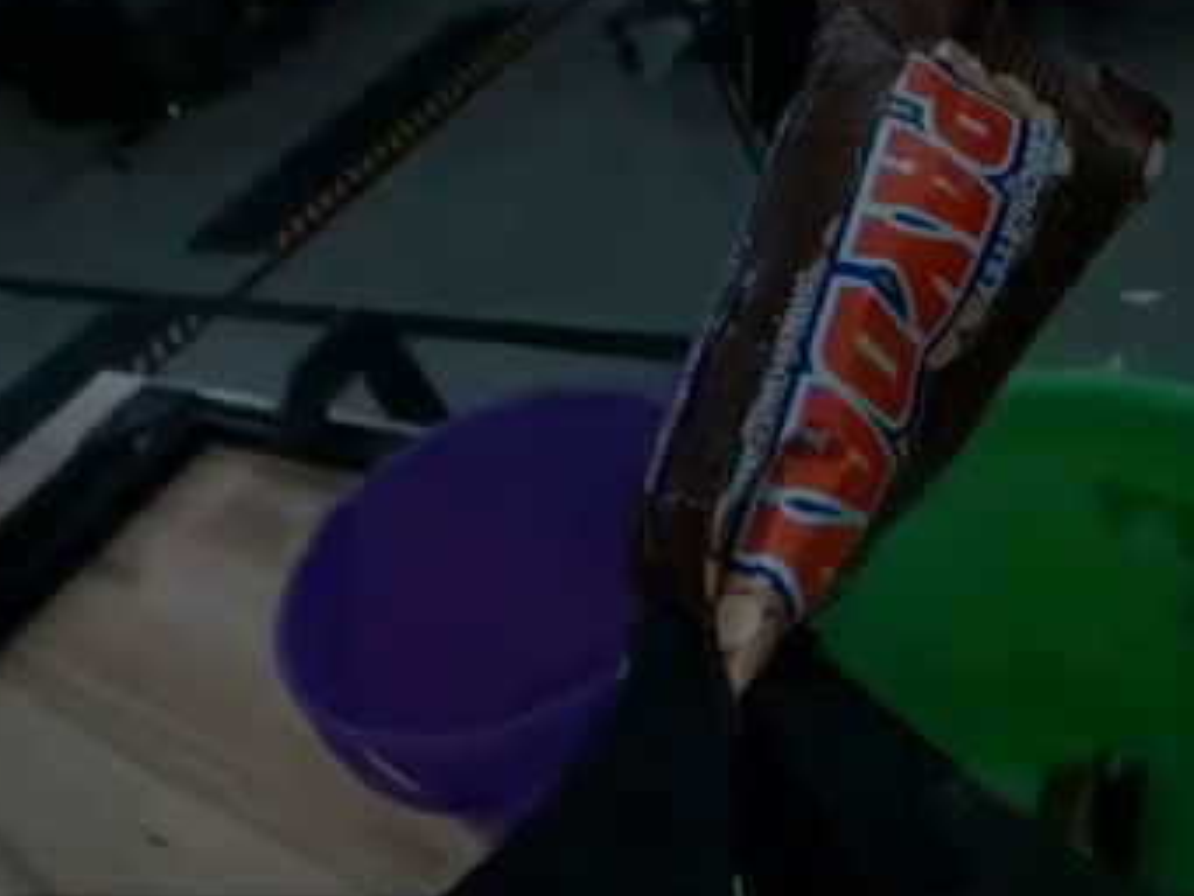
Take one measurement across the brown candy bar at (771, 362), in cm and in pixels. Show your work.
Actual span ≈ 6.2 cm
Opposite edges: (635, 548), (1015, 32)
Apparent span = √((1015 - 635)² + (548 - 32)²) = 641 px
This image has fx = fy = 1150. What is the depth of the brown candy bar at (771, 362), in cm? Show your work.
Depth = focal length · actual span / apparent span = 1150 · 6.2 / 641 = 11.1 cm
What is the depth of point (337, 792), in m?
0.448
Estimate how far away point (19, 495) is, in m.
0.711
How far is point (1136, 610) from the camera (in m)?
0.301
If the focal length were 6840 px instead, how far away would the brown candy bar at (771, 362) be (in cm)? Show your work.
Depth = focal length · actual span / apparent span = 6840 · 6.2 / 641 = 66.2 cm
